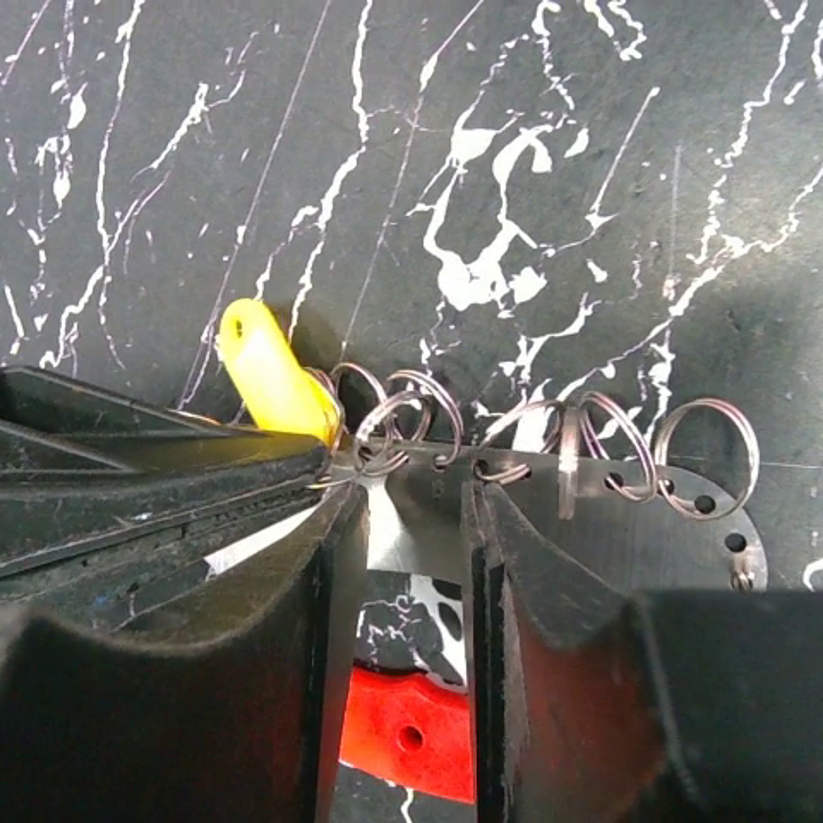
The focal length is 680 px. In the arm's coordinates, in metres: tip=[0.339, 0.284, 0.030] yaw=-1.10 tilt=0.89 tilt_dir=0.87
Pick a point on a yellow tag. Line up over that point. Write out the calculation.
Yellow tag: at (283, 395)
Going straight down, the gripper lands at: (432, 486)
Error right in the image ≈ -0.033 m
Error up in the image ≈ 0.021 m
Image right, in the arm's axes = (cos(yaw), sin(yaw)) = (cos(-1.10), sin(-1.10)) = (0.454, -0.891)
Image up, in the arm's axes = (-sin(yaw), cos(yaw)) = (0.891, 0.454)
Move = error right × image right + error up × image up = -0.033 × (0.454, -0.891) + 0.021 × (0.891, 0.454) = (0.004, 0.039) m
Goal = tip + move = (0.339, 0.284) + (0.004, 0.039) = (0.343, 0.323) m
Length of the move = √(0.004² + 0.039²) = 0.039 m
Already lined up (within 0.02 m)? 0.039 ≥ 0.02, so no
